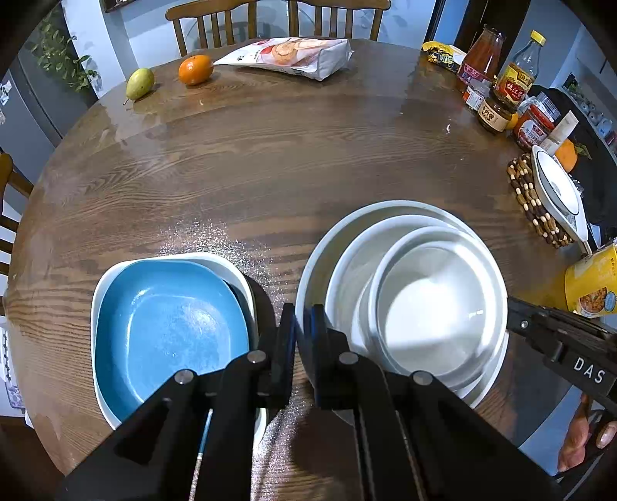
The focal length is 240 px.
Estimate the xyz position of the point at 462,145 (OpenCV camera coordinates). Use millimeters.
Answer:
(218, -152, 260)

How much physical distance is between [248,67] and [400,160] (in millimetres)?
323

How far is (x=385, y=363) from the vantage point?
0.336 feet

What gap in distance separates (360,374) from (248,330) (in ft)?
0.304

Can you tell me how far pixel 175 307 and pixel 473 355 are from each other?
204 mm

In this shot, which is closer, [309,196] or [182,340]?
[182,340]

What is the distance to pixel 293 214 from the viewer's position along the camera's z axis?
0.201 meters

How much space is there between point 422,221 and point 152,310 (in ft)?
0.662

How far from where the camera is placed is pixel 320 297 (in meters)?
0.119

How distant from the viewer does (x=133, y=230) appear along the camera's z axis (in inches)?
7.45

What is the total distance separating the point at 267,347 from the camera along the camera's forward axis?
8.4 centimetres

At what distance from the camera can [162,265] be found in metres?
0.144

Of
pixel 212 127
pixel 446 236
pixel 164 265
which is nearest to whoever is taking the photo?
pixel 446 236

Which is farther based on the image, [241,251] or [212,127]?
[212,127]

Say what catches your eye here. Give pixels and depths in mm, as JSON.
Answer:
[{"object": "stacked white bowls", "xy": [424, 308], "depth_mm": 129}, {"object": "blue plate", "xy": [169, 328], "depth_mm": 149}, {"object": "bench", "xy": [269, 162], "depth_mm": 223}]

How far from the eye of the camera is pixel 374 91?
29.4 centimetres

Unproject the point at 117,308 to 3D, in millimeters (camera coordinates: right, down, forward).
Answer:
(-157, 46, 141)

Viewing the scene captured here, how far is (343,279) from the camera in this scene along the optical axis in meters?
0.116
